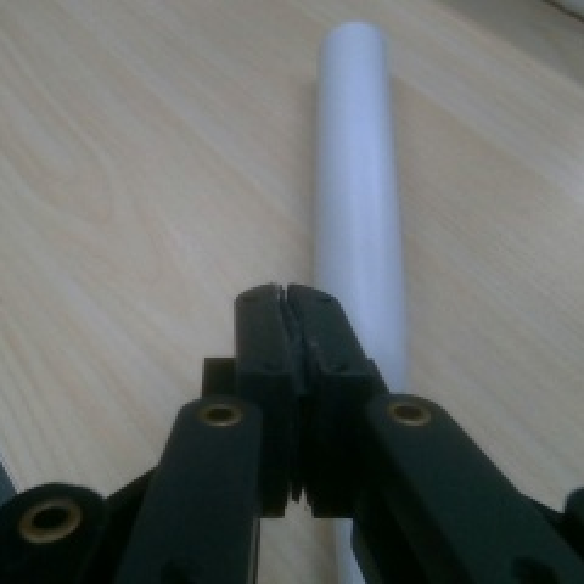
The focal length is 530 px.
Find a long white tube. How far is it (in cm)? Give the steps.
Location: (361, 266)
Endpoints: (318, 210), (398, 205)
Apparent span = √((398 - 318)² + (210 - 205)²) = 80 px
True span ≈ 2.4 cm
Distance = focal length × true span / apparent span = 530 × 2.4 / 80 = 15.9 cm
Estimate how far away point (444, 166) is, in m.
0.187
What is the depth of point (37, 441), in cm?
14.2
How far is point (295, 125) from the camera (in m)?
0.199
